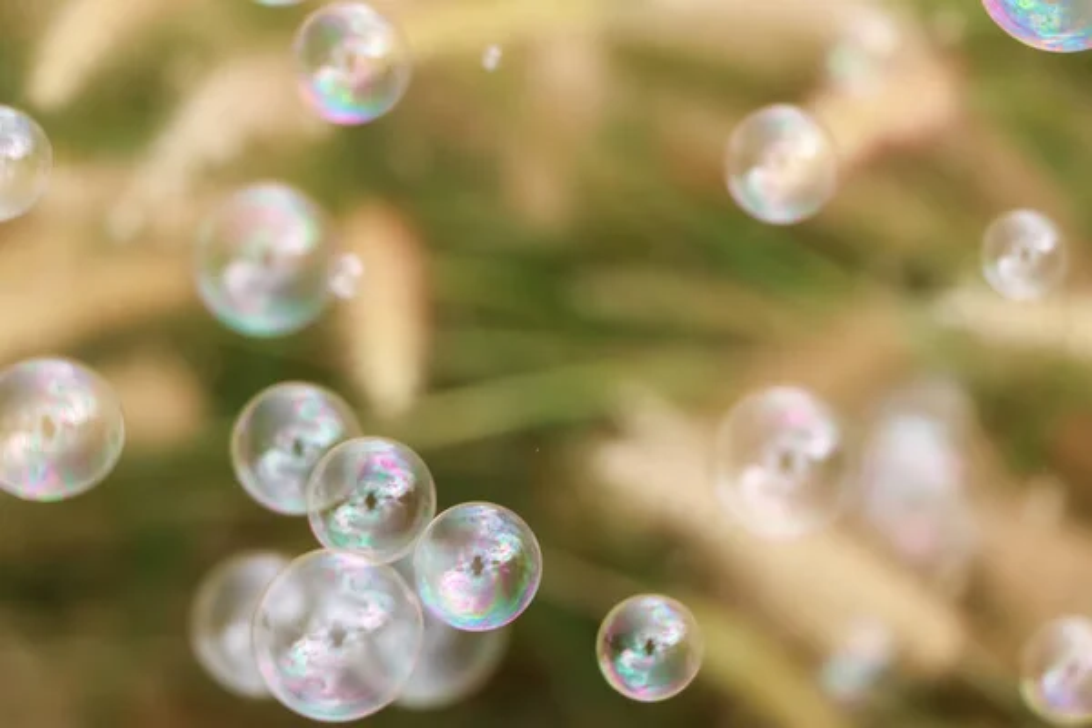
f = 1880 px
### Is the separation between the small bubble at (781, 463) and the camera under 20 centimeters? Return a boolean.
false

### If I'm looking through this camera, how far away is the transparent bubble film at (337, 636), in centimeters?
~27.5 centimeters

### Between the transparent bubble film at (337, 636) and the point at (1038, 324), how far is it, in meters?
~0.126 meters

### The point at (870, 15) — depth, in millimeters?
~343 millimeters

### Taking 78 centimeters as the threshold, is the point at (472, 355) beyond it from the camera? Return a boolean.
false

